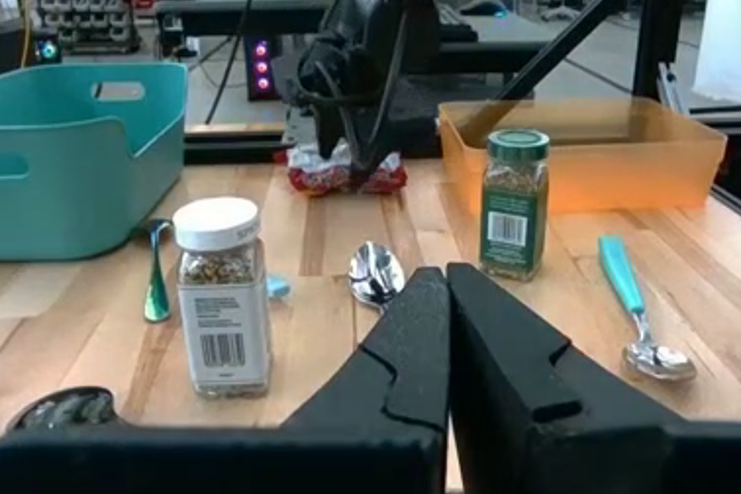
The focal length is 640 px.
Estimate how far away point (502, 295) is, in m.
0.092
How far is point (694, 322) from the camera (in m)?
0.424
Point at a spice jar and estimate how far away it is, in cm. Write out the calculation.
Position in the image: (222, 279)
Opposite edges: (214, 198), (231, 395)
Span in the image = sqrt((231 - 214)**2 + (395 - 198)**2) = 198 px
True span ~ 11.2 cm
Depth = focal length * true span / span in the image = 640 * 11.2 / 198 = 36.2 cm
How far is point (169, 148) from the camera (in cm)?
59.2
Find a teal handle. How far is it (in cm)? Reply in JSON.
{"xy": [618, 269], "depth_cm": 46.7}
